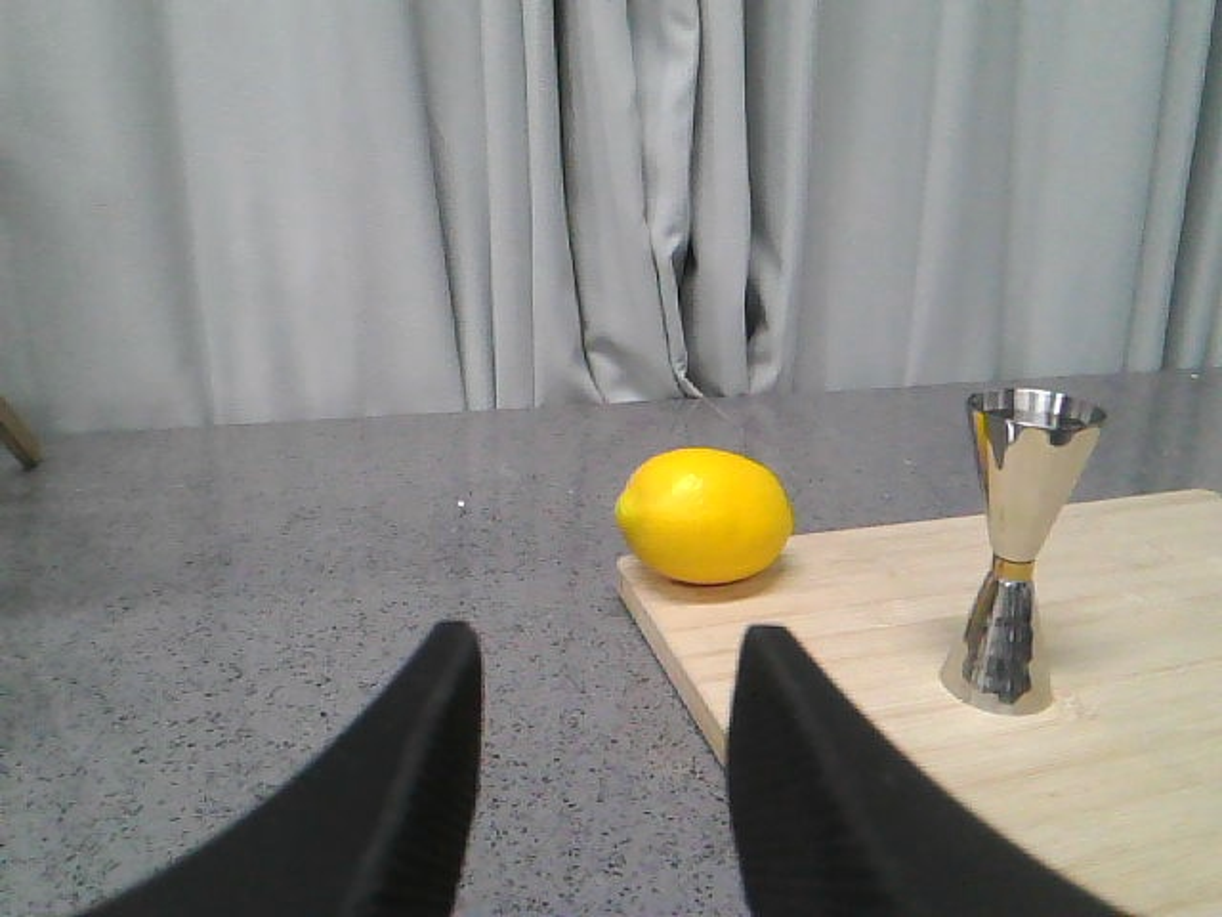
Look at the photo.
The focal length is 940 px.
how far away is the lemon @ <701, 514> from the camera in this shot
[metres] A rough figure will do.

roughly 0.42 metres

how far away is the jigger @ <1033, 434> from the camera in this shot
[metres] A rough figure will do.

roughly 0.33 metres

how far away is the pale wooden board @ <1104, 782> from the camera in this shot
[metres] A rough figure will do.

roughly 0.32 metres

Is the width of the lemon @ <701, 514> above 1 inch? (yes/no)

yes

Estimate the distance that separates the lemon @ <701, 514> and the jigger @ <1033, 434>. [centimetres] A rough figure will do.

roughly 14 centimetres

